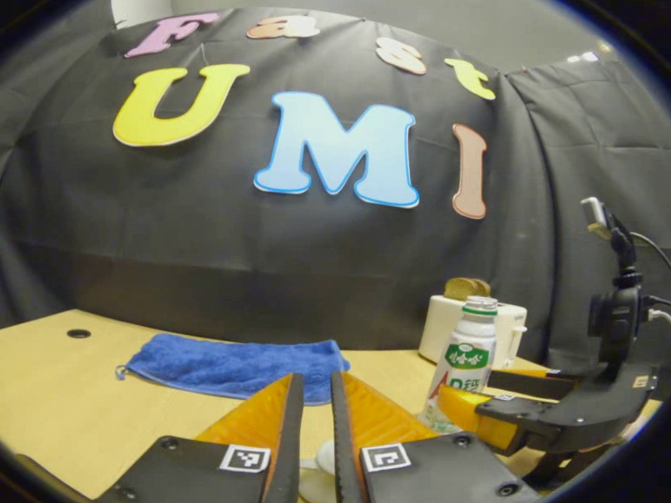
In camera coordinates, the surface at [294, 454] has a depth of 2.4 inches.
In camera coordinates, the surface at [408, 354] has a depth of 24.4 inches.
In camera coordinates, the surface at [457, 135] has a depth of 28.3 inches.
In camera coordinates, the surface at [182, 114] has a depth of 19.7 inches.
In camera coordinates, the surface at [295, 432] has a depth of 3.0 inches.
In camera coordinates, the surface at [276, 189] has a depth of 22.7 inches.
